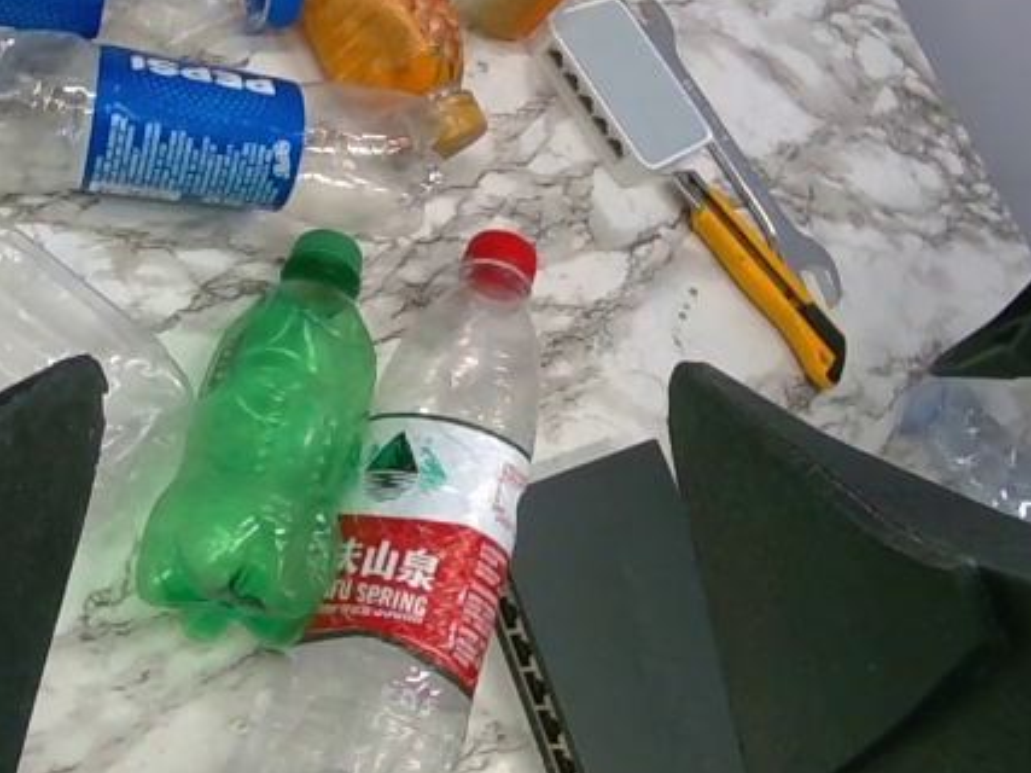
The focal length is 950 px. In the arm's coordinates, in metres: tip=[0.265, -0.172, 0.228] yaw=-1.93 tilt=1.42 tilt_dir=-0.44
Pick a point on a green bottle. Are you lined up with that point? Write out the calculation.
Green bottle: pixel (240, 542)
Spot straight below the gripper: (137, 587)
Offset right in the image ≈ 0.022 m
Offset up in the image ≈ 0.010 m
Image right, in the arm's axes = (cos(yaw), sin(yaw)) = (cos(-1.93), sin(-1.93)) = (-0.352, -0.936)
Image up, in the arm's axes = (-sin(yaw), cos(yaw)) = (0.936, -0.352)
Move = offset right × image right + offset up × image up = 0.022 × (-0.352, -0.936) + 0.010 × (0.936, -0.352) = (0.002, -0.024) m
Goal = tip + move = (0.265, -0.172) + (0.002, -0.024) = (0.267, -0.196) m
Length of the move = √(0.002² + (-0.024)²) = 0.024 m
Lined up (within 0.02 m)? 0.024 ≥ 0.02, so no
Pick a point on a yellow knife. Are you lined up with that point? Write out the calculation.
Yellow knife: pixel (735, 240)
Spot straight below the gripper: (137, 587)
Offset right in the image ≈ 0.299 m
Offset up in the image ≈ 0.218 m
Image right, in the arm's axes = (cos(yaw), sin(yaw)) = (cos(-1.93), sin(-1.93)) = (-0.352, -0.936)
Image up, in the arm's axes = (-sin(yaw), cos(yaw)) = (0.936, -0.352)
Move = offset right × image right + offset up × image up = 0.299 × (-0.352, -0.936) + 0.218 × (0.936, -0.352) = (0.099, -0.357) m
Goal = tip + move = (0.265, -0.172) + (0.099, -0.357) = (0.364, -0.529) m
Length of the move = √(0.099² + (-0.357)²) = 0.370 m
Lined up (within 0.02 m)? 0.370 ≥ 0.02, so no
